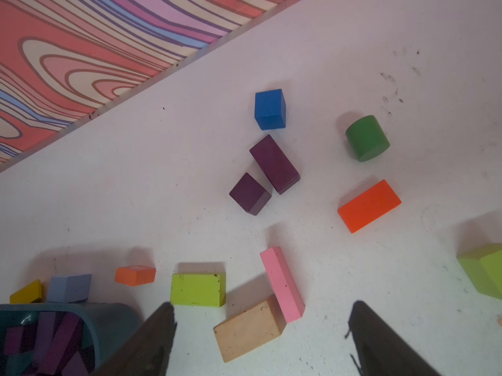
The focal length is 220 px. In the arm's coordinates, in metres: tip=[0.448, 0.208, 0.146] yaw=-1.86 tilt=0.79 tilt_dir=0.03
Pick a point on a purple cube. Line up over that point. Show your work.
Purple cube: pixel (250, 194)
Going straight down, the gripper lands at: (302, 282)
Gap right in the picture ~ -0.046 m
Gap up in the picture ~ 0.081 m
Picture right, in the arm's axes = (cos(yaw), sin(yaw)) = (cos(-1.86), sin(-1.86)) = (-0.285, -0.958)
Picture up, in the arm's axes = (-sin(yaw), cos(yaw)) = (0.958, -0.285)
Move = gap right * picture right + gap up * picture up = -0.046 * (-0.285, -0.958) + 0.081 * (0.958, -0.285) = (0.091, 0.021) m
Target = tip + move = (0.448, 0.208) + (0.091, 0.021) = (0.539, 0.229) m
Distance to move = sqrt(0.091**2 + 0.021**2) = 0.093 m
Lined up before moving (within 0.02 m)? 0.093 >= 0.02, so no
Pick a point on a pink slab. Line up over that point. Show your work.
Pink slab: pixel (282, 283)
Going straight down, the gripper lands at: (302, 282)
Gap right in the picture ~ -0.015 m
Gap up in the picture ~ 0.001 m
Picture right, in the arm's axes = (cos(yaw), sin(yaw)) = (cos(-1.86), sin(-1.86)) = (-0.285, -0.958)
Picture up, in the arm's axes = (-sin(yaw), cos(yaw)) = (0.958, -0.285)
Move = gap right * picture right + gap up * picture up = -0.015 * (-0.285, -0.958) + 0.001 * (0.958, -0.285) = (0.005, 0.014) m
Target = tip + move = (0.448, 0.208) + (0.005, 0.014) = (0.453, 0.222) m
Distance to move = sqrt(0.005**2 + 0.014**2) = 0.015 m
Lined up before moving (within 0.02 m)? 0.015 < 0.02, so yes
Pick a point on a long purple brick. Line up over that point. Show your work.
Long purple brick: pixel (274, 164)
Going straight down, the gripper lands at: (302, 282)
Gap right in the picture ~ -0.024 m
Gap up in the picture ~ 0.115 m
Picture right, in the arm's axes = (cos(yaw), sin(yaw)) = (cos(-1.86), sin(-1.86)) = (-0.285, -0.958)
Picture up, in the arm's axes = (-sin(yaw), cos(yaw)) = (0.958, -0.285)
Move = gap right * picture right + gap up * picture up = -0.024 * (-0.285, -0.958) + 0.115 * (0.958, -0.285) = (0.117, -0.010) m
Target = tip + move = (0.448, 0.208) + (0.117, -0.010) = (0.565, 0.198) m
Distance to move = sqrt(0.117**2 + (-0.010)**2) = 0.117 m
Lined up before moving (within 0.02 m)? 0.117 >= 0.02, so no
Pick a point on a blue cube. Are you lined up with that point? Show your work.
Blue cube: pixel (269, 108)
Going straight down, the gripper lands at: (302, 282)
Gap right in the picture ~ -0.026 m
Gap up in the picture ~ 0.171 m
Picture right, in the arm's axes = (cos(yaw), sin(yaw)) = (cos(-1.86), sin(-1.86)) = (-0.285, -0.958)
Picture up, in the arm's axes = (-sin(yaw), cos(yaw)) = (0.958, -0.285)
Move = gap right * picture right + gap up * picture up = -0.026 * (-0.285, -0.958) + 0.171 * (0.958, -0.285) = (0.171, -0.024) m
Target = tip + move = (0.448, 0.208) + (0.171, -0.024) = (0.619, 0.184) m
Distance to move = sqrt(0.171**2 + (-0.024)**2) = 0.173 m
Lined up (within 0.02 m)? 0.173 >= 0.02, so no
